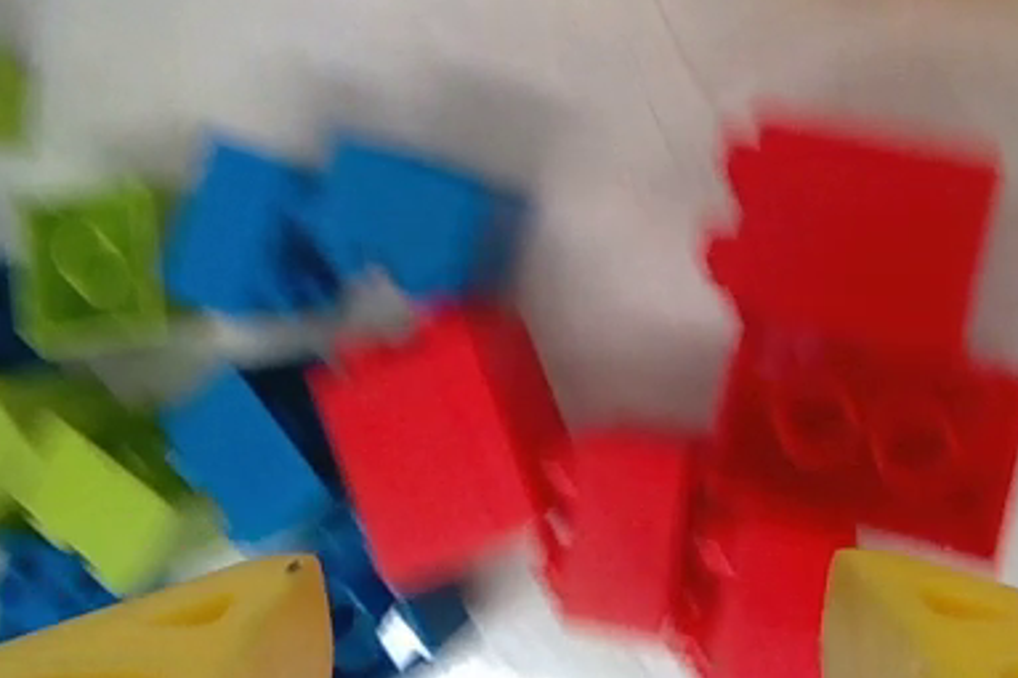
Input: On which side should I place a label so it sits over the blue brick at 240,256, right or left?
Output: Left.
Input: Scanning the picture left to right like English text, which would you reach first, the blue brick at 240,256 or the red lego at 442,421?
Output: The blue brick.
